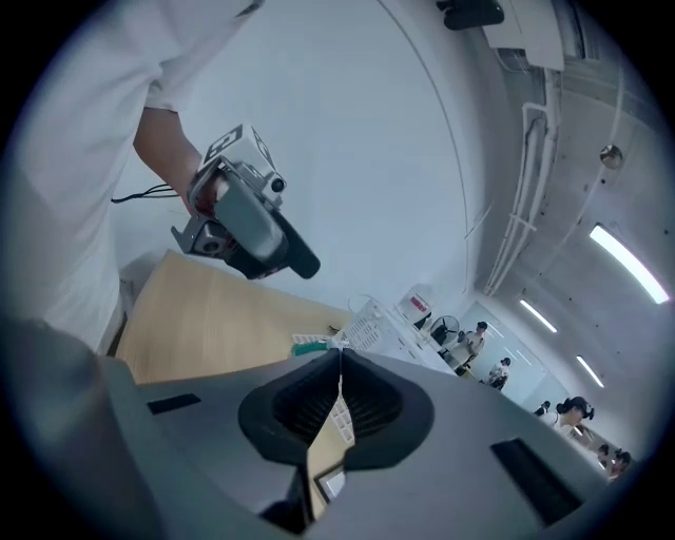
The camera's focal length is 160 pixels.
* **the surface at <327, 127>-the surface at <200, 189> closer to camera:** surface at <200, 189>
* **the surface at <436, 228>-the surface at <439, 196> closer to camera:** surface at <439, 196>
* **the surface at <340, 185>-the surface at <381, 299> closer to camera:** surface at <340, 185>
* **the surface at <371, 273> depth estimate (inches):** 46
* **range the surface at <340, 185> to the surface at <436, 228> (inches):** 40
